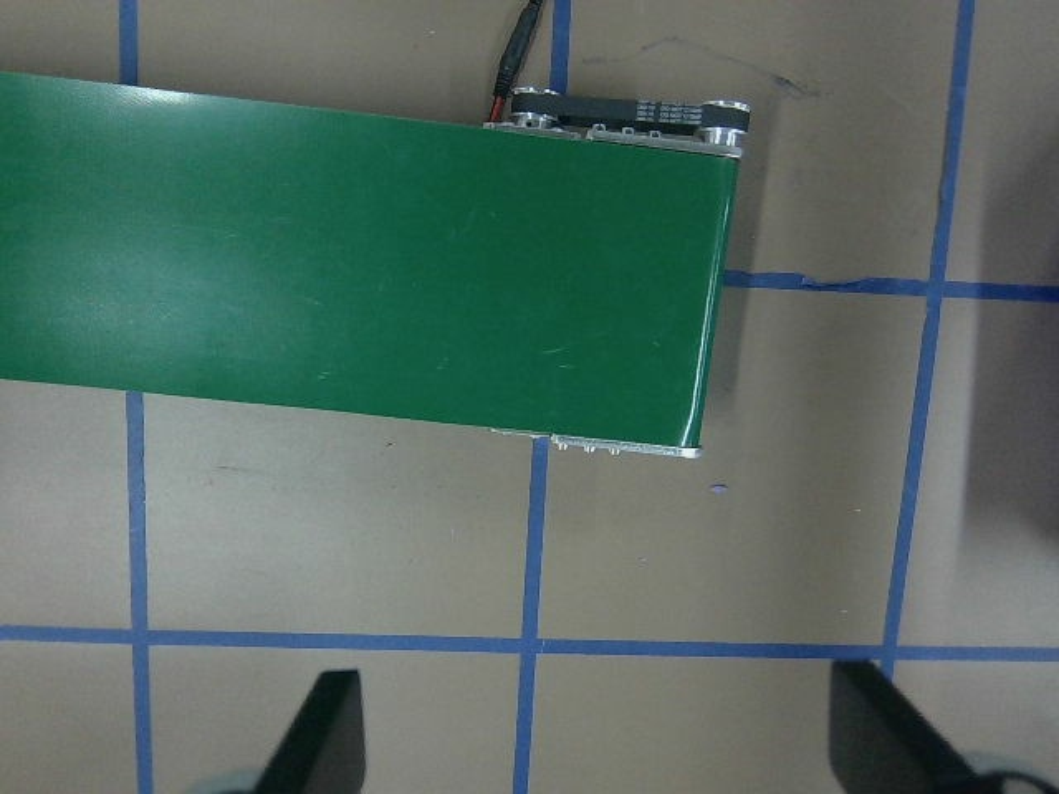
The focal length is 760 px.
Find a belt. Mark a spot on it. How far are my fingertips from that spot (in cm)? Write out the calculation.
Where the fingertips would meet: pixel (591, 679), depth: about 16.0 cm
Belt: pixel (364, 248), depth: about 38.8 cm
Ahead = object depth - fingertip depth = 38.8 - 16.0 = 22.8 cm
Right of the fingertips: about -9.9 cm
Down from the fingertips: about -13.3 cm
Distance = sqrt(ahead^2 + right^2 + down^2) = sqrt(22.8^2 + (-9.9)^2 + (-13.3)^2) = 28.2 cm
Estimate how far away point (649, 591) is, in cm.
49.7
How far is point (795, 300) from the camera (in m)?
0.472
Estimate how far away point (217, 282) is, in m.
0.387
